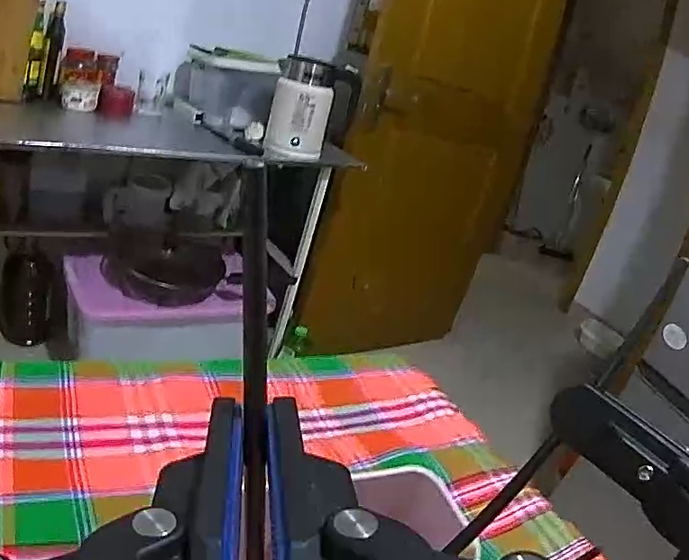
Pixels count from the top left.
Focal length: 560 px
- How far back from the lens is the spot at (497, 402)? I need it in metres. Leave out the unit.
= 1.995
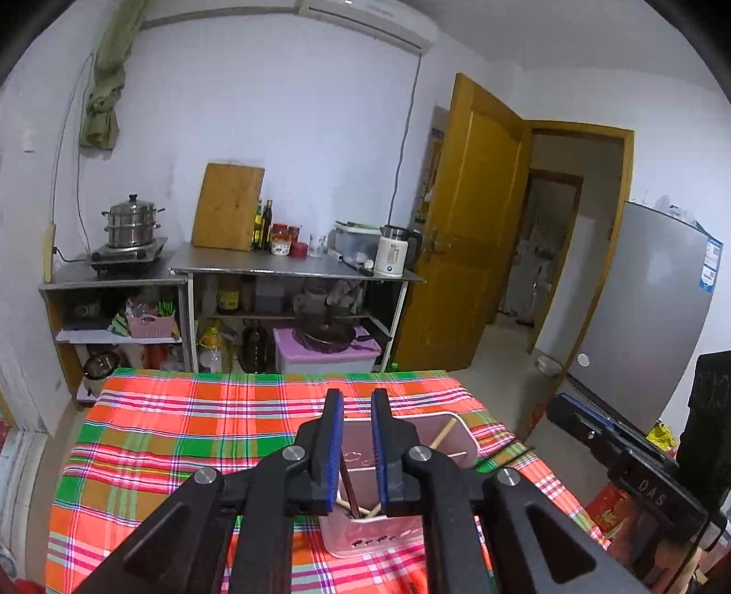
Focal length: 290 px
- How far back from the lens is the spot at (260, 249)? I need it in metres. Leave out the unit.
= 1.444
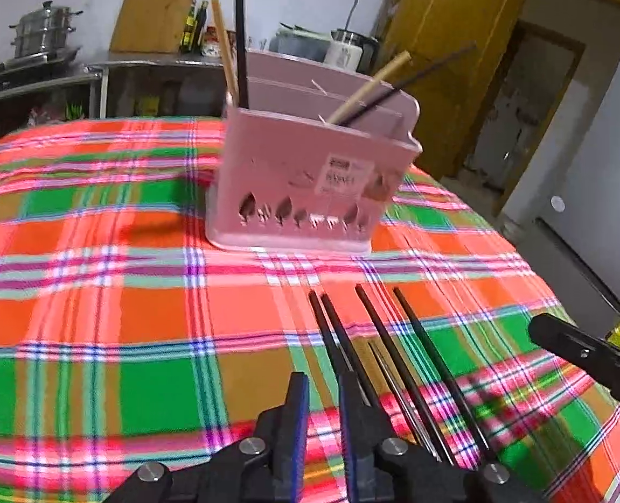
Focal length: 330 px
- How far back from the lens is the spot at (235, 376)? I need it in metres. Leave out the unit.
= 0.167
